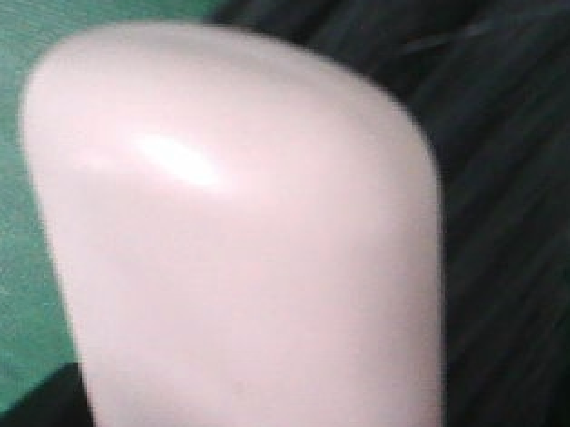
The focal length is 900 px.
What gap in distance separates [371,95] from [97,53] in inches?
0.99

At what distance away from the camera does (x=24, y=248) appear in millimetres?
193

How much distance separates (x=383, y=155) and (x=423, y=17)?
3.6cm

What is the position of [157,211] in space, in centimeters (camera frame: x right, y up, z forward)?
(-1.1, 0.0, 7.8)

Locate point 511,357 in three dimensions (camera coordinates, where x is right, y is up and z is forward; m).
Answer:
(0.030, -0.019, 0.119)

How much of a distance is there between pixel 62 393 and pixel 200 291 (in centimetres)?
4.3

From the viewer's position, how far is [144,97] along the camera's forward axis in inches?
3.00

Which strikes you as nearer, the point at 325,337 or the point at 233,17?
the point at 325,337

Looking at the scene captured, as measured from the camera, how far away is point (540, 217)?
11.6cm

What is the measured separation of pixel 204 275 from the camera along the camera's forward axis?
0.260 ft

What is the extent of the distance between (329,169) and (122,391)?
0.034 m

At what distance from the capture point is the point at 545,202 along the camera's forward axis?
0.115 metres

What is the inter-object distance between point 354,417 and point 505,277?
0.039m

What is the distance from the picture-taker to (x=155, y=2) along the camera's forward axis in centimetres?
14.5

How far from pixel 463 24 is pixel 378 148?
3.9cm

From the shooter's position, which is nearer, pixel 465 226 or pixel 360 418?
pixel 360 418

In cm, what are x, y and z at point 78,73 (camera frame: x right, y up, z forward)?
(-1.8, 1.2, 8.1)

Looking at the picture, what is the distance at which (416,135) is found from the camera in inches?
2.95

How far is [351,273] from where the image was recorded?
0.079 meters

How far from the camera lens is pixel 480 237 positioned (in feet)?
0.356

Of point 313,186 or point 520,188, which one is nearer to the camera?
point 313,186
